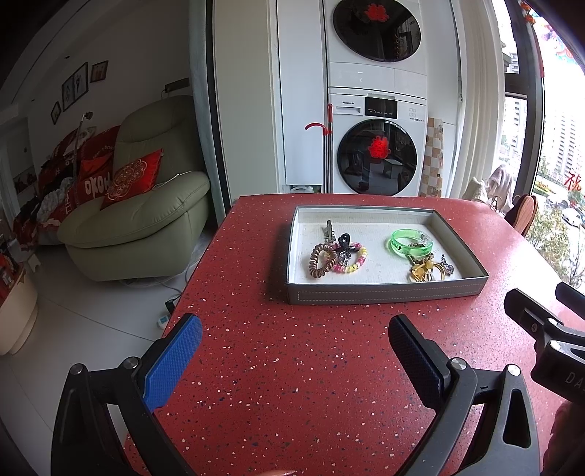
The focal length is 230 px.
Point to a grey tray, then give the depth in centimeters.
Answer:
[384, 291], 25.2 centimeters

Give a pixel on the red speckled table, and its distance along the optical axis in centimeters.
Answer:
[293, 366], 20.8 centimeters

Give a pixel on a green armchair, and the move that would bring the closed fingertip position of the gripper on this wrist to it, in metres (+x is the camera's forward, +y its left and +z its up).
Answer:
[139, 219], offset (0.667, 0.669, 0.166)

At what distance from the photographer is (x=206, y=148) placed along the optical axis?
984 mm

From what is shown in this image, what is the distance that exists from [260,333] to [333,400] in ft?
0.369

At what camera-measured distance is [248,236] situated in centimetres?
41.8

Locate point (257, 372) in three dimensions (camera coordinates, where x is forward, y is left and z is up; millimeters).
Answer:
(205, 38, -124)

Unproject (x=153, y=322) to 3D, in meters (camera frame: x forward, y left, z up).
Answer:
(0.891, 0.682, -0.348)

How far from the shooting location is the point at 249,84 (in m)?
0.779

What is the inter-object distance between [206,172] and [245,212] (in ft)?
2.559

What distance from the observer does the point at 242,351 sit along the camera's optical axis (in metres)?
0.226

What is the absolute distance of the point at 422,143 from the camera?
1.100 meters

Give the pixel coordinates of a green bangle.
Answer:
[411,243]

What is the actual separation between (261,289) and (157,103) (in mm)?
1636

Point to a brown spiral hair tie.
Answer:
[322,261]

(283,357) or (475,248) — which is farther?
(475,248)

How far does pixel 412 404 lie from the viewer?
0.157 meters

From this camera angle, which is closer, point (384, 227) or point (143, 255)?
point (384, 227)

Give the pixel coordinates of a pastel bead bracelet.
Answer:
(353, 261)

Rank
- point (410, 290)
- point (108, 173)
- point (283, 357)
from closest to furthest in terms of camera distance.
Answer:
point (283, 357) < point (410, 290) < point (108, 173)

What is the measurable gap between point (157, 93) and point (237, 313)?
220.1 cm

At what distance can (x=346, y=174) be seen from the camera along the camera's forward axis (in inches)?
50.24

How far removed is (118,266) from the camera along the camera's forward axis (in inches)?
35.53
